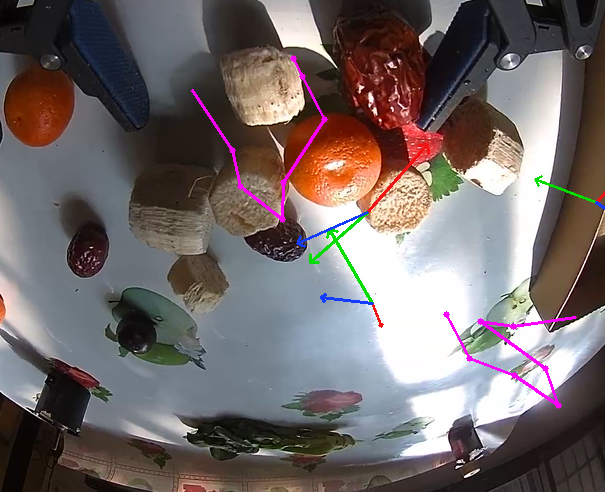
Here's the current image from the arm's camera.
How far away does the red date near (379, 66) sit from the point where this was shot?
That's 78mm.

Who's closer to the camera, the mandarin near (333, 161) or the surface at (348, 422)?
The mandarin near (333, 161) is nearer.

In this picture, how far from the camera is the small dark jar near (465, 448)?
Roughly 413mm.

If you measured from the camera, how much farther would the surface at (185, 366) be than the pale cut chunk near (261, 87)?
Around 134mm deeper.

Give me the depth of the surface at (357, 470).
About 450mm from the camera.

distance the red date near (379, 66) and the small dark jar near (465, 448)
It's about 599mm.

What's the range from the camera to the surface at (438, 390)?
Estimated at 279mm.

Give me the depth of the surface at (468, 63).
Looks like 65mm.

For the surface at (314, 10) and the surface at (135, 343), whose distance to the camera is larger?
The surface at (135, 343) is the more distant one.

